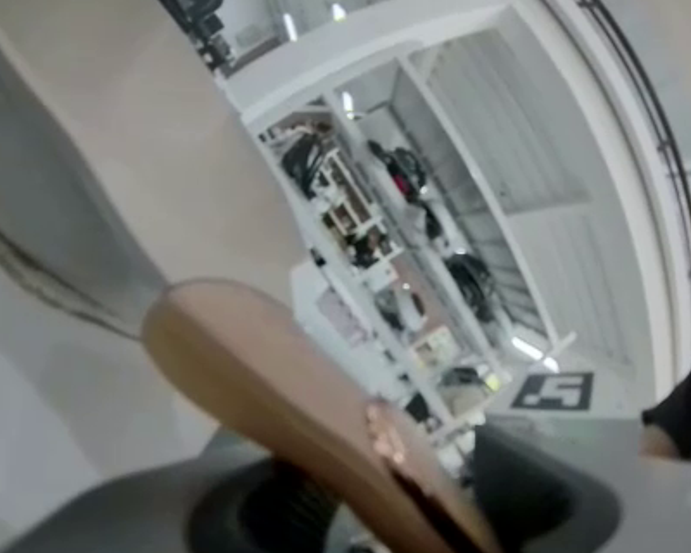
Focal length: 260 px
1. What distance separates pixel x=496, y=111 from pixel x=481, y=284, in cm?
182.5
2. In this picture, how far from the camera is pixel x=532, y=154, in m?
1.796
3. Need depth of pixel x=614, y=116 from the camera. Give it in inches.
36.7
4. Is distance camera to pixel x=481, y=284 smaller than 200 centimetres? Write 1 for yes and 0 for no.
1
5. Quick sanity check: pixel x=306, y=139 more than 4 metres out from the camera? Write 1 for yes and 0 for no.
0
